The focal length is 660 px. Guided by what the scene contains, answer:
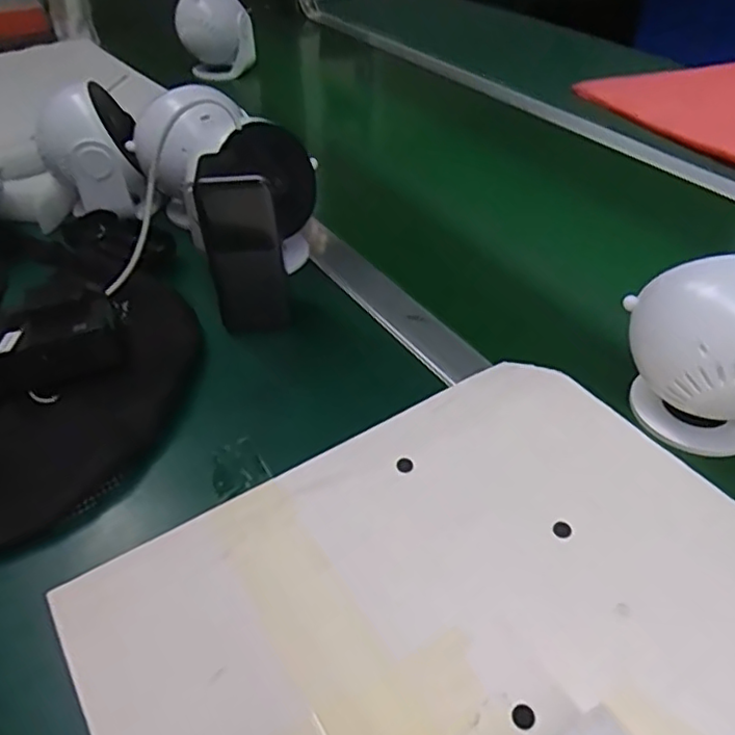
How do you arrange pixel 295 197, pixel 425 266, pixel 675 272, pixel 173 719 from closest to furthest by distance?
pixel 173 719 → pixel 675 272 → pixel 295 197 → pixel 425 266

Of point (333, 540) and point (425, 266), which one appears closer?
point (333, 540)

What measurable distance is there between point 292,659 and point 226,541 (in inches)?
3.23

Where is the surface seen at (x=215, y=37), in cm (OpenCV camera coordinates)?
(-22.2, -48.4, 96.8)

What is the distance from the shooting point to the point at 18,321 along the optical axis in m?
0.468

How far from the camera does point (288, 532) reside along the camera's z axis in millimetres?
379

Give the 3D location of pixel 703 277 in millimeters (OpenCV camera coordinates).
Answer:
(196, -53, 371)

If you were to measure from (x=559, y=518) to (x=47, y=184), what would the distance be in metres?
0.567

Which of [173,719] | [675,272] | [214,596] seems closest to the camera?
[173,719]

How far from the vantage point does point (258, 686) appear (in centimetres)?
31.4

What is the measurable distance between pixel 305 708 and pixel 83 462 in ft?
0.672

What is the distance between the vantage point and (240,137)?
1.669 feet

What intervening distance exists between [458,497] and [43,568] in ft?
0.772

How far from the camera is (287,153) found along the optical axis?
1.835ft

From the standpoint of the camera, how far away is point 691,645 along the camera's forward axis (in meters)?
0.321

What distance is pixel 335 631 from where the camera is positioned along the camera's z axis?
1.093 feet

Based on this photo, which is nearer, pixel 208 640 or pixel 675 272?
pixel 208 640

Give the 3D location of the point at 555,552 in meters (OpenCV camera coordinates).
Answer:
(0.106, 0.104, 0.364)

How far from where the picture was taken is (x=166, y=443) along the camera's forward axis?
0.428 metres

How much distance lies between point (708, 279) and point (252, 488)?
298mm

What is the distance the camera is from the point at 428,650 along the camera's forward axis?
324 mm

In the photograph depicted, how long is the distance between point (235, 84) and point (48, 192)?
1.665 feet
